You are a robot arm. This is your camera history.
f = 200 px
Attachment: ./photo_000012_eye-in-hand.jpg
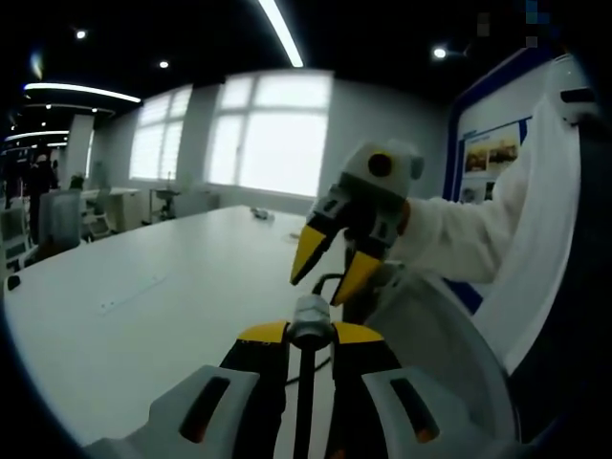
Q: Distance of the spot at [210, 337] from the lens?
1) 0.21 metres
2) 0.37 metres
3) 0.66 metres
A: 2) 0.37 metres
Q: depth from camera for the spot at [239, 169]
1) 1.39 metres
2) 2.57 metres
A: 2) 2.57 metres
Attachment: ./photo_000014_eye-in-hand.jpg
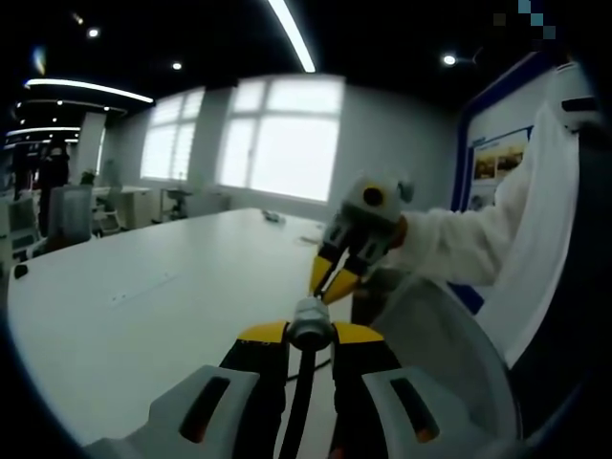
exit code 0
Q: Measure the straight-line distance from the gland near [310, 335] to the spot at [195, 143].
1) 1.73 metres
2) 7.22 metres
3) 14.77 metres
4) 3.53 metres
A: 4) 3.53 metres
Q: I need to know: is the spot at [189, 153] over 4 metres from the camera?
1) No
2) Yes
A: 1) No
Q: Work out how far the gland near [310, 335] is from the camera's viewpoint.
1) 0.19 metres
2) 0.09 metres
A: 2) 0.09 metres
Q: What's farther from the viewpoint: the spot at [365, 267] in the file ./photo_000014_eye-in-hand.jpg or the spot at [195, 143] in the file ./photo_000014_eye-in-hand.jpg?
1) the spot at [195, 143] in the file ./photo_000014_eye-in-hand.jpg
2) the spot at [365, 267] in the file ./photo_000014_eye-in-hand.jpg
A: 1) the spot at [195, 143] in the file ./photo_000014_eye-in-hand.jpg
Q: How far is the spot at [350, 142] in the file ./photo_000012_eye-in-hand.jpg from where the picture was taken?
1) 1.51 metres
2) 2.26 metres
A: 2) 2.26 metres
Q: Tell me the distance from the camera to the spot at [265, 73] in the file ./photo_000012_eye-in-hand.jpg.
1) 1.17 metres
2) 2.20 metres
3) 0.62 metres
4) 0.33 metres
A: 2) 2.20 metres
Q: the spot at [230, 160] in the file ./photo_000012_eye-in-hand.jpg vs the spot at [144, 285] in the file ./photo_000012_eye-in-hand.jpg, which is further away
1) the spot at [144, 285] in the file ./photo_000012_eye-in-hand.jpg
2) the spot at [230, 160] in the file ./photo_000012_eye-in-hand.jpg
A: 2) the spot at [230, 160] in the file ./photo_000012_eye-in-hand.jpg
